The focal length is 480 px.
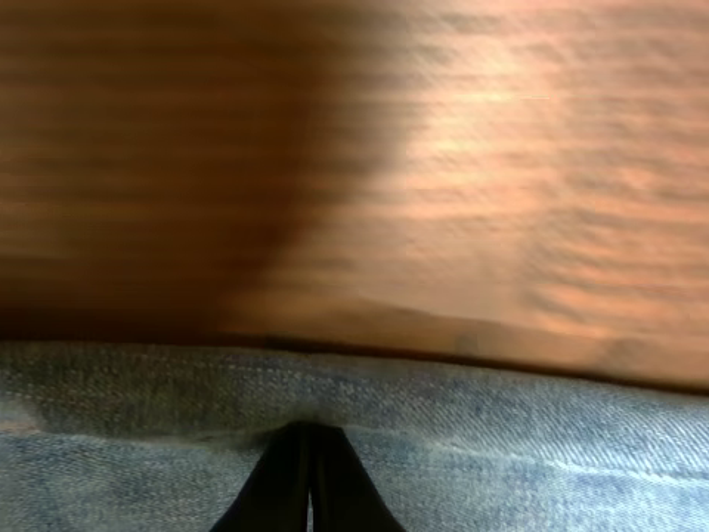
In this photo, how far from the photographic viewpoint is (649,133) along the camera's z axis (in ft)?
0.268

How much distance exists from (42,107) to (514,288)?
0.086 m

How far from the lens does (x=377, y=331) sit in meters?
0.090

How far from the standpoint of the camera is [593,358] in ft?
0.310

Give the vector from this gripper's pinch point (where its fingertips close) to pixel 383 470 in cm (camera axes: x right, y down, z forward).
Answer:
(1.5, 0.6, 0.0)

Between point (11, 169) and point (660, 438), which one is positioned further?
point (660, 438)

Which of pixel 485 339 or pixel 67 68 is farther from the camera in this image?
pixel 485 339

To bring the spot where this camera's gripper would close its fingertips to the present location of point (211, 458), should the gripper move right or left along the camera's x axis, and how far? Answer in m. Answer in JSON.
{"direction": "left", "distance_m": 0.019}

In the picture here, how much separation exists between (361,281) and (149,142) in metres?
0.043

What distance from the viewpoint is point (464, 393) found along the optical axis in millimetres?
91

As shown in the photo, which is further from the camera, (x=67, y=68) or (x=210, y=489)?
(x=210, y=489)

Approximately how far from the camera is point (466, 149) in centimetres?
8.0

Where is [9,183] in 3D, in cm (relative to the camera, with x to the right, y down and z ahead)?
(-5.8, -1.4, 7.6)

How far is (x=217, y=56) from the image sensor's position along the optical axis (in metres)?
0.072

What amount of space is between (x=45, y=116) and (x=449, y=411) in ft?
0.284

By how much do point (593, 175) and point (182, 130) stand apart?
0.068 m

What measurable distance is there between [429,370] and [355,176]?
0.038 m

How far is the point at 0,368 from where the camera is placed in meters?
0.082

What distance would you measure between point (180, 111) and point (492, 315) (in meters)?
0.065

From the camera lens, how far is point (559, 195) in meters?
0.084

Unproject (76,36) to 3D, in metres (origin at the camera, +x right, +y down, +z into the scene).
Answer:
(-0.042, -0.035, 0.069)

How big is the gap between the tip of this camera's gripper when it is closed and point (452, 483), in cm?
3.1

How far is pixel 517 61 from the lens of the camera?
0.250 feet

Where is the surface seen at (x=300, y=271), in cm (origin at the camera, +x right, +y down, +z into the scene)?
(-1.0, 0.1, 8.5)
